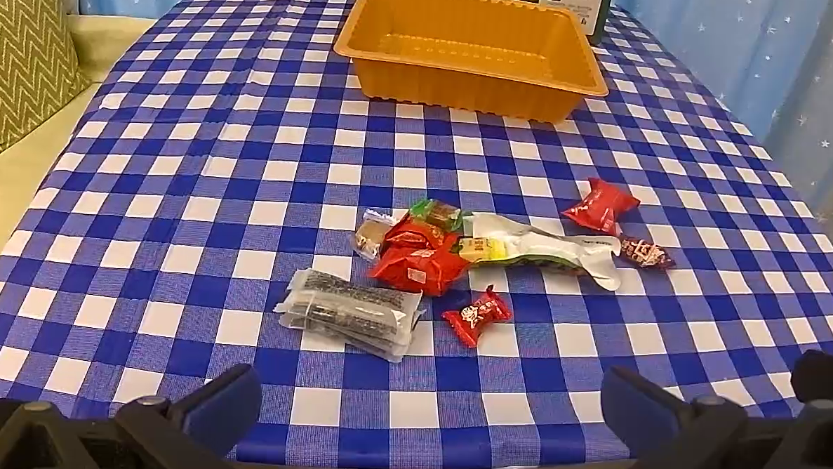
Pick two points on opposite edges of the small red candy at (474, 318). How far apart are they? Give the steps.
Real size ≈ 3.6 cm
Endpoints: (456, 332), (501, 299)
Size in the image = sqrt((501 - 456)^2 + (332 - 299)^2) = 56 px
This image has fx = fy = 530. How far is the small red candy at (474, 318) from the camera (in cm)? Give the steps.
Distance from the camera = focal length * real size / size in the image = 530 * 3.6 / 56 = 34.1 cm
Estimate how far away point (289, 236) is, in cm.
38.0
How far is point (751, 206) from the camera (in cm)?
47.9
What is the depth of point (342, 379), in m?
0.301
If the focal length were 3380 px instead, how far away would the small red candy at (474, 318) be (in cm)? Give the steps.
Distance from the camera = focal length * real size / size in the image = 3380 * 3.6 / 56 = 217.3 cm
